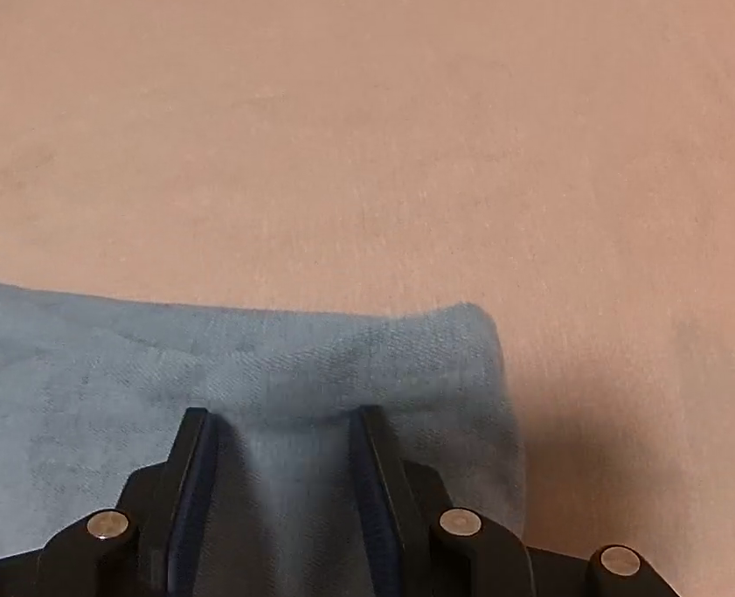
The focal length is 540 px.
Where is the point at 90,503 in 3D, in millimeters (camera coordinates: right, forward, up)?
(-65, 111, -50)

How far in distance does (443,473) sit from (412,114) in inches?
4.61

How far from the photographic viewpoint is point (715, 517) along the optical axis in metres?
0.100

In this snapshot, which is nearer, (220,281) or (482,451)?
(482,451)

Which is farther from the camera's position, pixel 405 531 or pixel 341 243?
pixel 341 243

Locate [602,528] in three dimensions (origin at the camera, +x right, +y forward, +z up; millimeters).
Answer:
(54, 105, -51)

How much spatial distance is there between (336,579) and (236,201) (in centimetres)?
11.5

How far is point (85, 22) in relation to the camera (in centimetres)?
25.5

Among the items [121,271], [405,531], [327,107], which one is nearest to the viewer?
[405,531]

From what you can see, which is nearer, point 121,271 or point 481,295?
point 481,295

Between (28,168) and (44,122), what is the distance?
0.031m

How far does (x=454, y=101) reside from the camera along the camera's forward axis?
6.85 inches

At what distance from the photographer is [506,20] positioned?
0.638 feet

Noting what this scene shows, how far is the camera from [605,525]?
0.105 m

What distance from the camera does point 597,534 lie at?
104mm

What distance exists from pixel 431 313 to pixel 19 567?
0.104 metres

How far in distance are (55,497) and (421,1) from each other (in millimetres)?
229

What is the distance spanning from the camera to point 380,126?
0.568 ft

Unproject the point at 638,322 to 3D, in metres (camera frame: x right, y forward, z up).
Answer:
(0.071, 0.127, -0.007)

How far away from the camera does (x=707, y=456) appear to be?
0.107m

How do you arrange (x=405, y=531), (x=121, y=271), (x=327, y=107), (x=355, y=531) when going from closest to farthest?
1. (x=405, y=531)
2. (x=355, y=531)
3. (x=121, y=271)
4. (x=327, y=107)

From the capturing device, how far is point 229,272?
0.497 feet

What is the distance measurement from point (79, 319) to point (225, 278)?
4.4 cm
